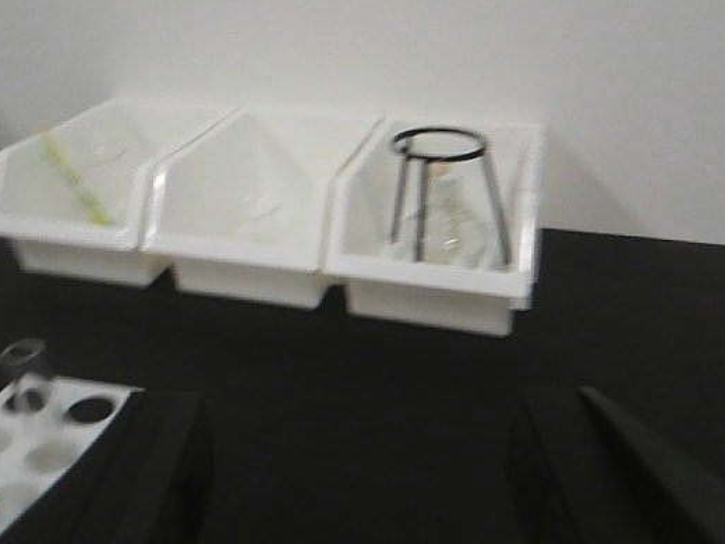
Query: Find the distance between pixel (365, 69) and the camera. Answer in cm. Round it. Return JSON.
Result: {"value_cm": 70}
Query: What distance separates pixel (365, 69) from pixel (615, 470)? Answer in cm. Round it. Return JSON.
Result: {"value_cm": 65}
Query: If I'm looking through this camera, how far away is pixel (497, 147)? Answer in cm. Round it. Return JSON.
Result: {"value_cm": 69}
